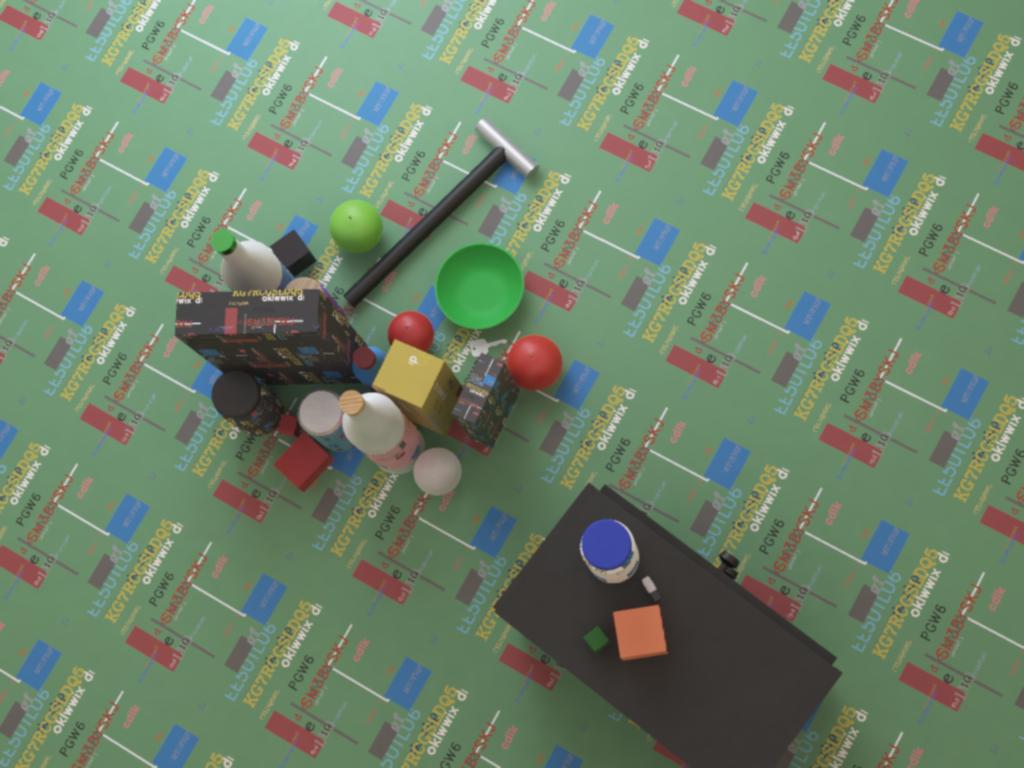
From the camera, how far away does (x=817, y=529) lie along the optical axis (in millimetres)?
2112

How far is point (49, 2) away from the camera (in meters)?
2.453

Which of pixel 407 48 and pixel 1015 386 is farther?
pixel 407 48

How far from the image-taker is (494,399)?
2077 mm

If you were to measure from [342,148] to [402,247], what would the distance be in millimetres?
198

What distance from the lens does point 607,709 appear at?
82.36 inches

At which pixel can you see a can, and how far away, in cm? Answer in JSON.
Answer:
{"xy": [324, 419], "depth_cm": 210.9}

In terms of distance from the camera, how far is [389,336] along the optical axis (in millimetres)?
2202

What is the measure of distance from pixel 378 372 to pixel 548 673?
47.3cm

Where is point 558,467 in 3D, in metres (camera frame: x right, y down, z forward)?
(0.065, 0.117, 2.177)

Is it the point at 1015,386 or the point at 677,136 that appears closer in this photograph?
the point at 1015,386

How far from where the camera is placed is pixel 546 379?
215.2 centimetres

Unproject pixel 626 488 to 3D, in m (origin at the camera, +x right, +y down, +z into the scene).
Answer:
(0.159, 0.145, 2.158)

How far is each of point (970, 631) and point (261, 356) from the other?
101.5cm

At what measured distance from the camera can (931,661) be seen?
80.82 inches

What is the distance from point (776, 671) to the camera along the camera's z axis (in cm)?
181.6

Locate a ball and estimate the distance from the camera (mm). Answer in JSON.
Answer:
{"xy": [437, 471], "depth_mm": 2130}

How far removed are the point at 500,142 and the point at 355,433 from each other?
1.742 ft

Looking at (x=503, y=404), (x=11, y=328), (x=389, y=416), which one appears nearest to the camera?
(x=389, y=416)
